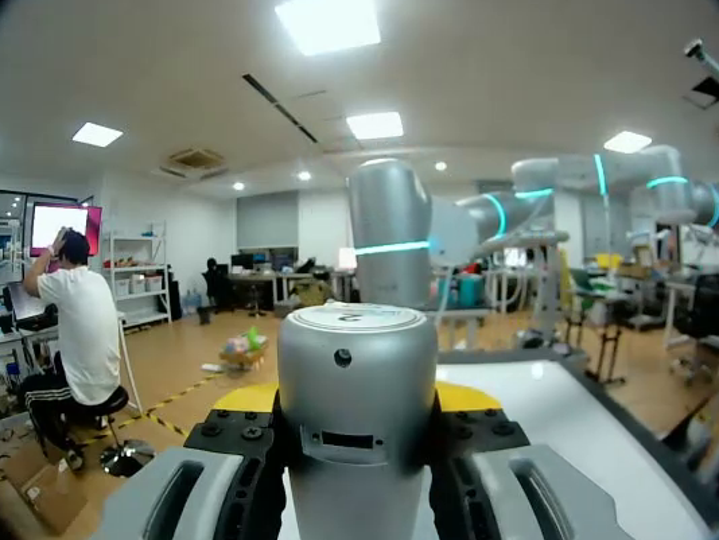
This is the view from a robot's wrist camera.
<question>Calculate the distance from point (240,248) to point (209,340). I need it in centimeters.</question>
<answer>272.7 cm</answer>
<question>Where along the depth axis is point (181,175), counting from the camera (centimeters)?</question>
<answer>404.6 cm</answer>
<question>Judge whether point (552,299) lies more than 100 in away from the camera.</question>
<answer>no</answer>
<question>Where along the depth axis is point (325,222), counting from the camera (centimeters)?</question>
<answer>536.1 cm</answer>
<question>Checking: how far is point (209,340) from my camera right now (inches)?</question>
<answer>130.5 in</answer>
